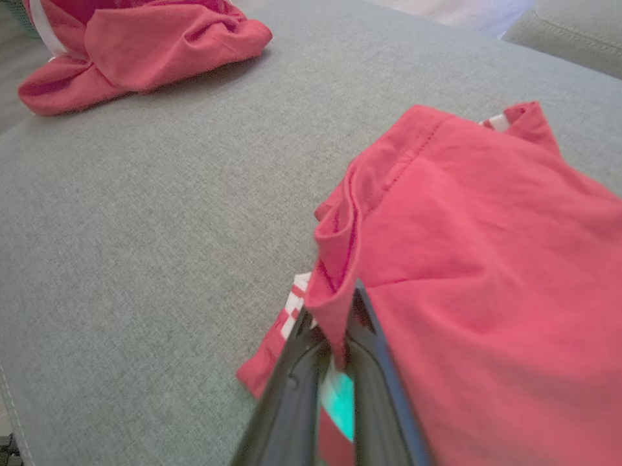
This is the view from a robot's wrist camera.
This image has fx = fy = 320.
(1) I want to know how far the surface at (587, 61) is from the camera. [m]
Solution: I'd say 0.374 m.
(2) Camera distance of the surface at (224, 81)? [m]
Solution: I'd estimate 0.283 m.
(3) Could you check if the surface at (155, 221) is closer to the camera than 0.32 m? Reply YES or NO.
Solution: YES
